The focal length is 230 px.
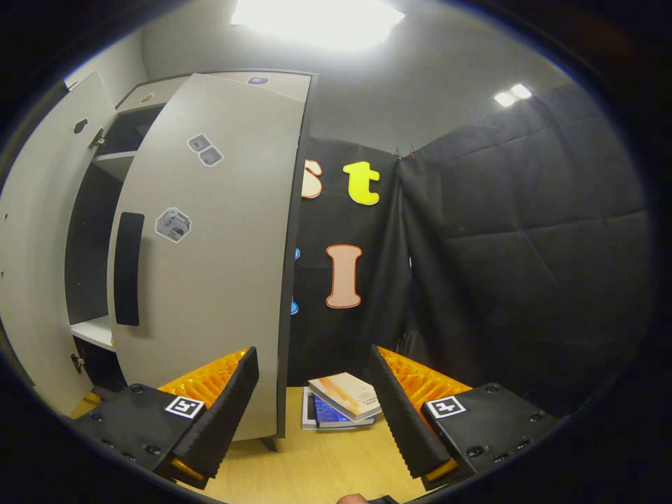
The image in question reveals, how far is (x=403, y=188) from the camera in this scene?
1138 millimetres

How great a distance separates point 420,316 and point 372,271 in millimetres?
338

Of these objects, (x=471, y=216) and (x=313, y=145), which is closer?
(x=471, y=216)

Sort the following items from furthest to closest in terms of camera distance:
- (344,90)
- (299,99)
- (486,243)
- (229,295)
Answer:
(344,90)
(486,243)
(299,99)
(229,295)

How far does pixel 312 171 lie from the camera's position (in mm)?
993

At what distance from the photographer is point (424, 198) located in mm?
979

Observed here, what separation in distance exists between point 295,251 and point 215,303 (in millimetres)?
153

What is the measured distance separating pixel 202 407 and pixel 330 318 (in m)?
0.923

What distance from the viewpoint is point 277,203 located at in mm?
335

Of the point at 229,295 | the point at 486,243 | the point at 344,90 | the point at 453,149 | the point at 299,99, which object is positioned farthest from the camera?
the point at 344,90

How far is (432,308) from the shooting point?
0.873 meters

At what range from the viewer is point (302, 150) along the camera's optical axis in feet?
1.184

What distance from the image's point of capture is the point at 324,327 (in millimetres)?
923

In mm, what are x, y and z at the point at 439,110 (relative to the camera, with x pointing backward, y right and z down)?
(-903, 605, -898)

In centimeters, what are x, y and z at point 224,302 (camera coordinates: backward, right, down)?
(-28.7, -16.1, 8.3)

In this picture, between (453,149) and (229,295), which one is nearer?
(229,295)

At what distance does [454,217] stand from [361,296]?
576mm

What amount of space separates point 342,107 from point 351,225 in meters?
0.849

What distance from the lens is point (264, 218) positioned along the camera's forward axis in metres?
0.323

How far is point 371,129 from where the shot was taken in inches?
46.44

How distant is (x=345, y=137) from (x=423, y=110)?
1.697ft

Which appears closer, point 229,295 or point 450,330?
point 229,295

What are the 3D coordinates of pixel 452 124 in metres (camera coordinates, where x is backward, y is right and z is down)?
(-0.876, 0.641, -0.767)
